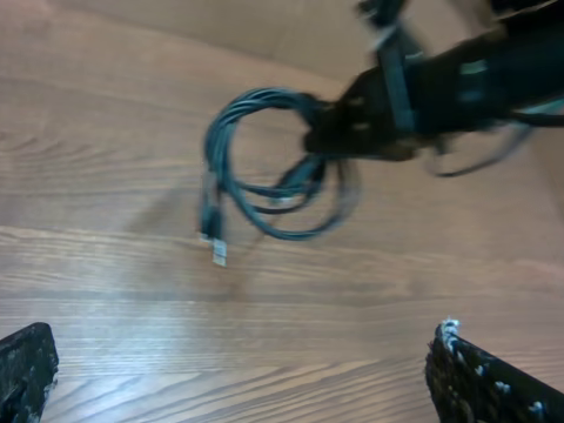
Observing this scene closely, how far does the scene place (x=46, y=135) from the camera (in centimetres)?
45.5

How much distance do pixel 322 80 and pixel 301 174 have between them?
1.582 ft

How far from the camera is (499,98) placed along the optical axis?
24.8 centimetres

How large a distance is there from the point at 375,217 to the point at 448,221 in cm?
18.0

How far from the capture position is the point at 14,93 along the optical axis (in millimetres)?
458

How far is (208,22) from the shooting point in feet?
2.078

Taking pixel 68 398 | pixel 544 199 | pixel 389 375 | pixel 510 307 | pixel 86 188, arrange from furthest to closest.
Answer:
1. pixel 544 199
2. pixel 510 307
3. pixel 389 375
4. pixel 86 188
5. pixel 68 398

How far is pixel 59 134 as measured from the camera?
464 mm

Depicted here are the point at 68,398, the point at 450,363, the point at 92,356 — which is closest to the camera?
the point at 450,363

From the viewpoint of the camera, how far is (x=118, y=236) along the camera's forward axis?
1.457 ft

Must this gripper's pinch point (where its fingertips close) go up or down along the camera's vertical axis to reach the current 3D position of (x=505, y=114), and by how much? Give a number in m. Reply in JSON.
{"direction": "up", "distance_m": 0.095}

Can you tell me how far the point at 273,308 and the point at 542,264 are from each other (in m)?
0.643

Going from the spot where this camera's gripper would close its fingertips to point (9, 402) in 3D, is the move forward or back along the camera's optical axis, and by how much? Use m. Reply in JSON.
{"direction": "back", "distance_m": 0.018}

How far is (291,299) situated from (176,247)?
0.170 metres

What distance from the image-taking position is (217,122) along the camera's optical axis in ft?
1.026

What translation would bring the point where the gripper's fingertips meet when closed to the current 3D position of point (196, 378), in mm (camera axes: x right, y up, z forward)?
(-86, -154, 325)

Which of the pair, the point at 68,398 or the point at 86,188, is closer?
the point at 68,398

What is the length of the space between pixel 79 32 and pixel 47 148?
0.707ft

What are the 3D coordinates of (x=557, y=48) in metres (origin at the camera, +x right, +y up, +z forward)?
(0.153, 0.091, 0.226)

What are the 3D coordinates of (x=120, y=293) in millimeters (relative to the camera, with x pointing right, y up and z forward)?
(-184, -93, 419)

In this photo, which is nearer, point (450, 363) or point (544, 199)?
point (450, 363)

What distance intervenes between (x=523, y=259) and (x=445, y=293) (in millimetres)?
263

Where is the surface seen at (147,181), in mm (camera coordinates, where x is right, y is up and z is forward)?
(-180, 40, 494)

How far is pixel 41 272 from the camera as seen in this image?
0.389 m

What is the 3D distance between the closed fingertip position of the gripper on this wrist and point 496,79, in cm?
23.4

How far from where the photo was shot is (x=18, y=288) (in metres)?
0.372

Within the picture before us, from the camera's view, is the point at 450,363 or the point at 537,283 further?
the point at 537,283
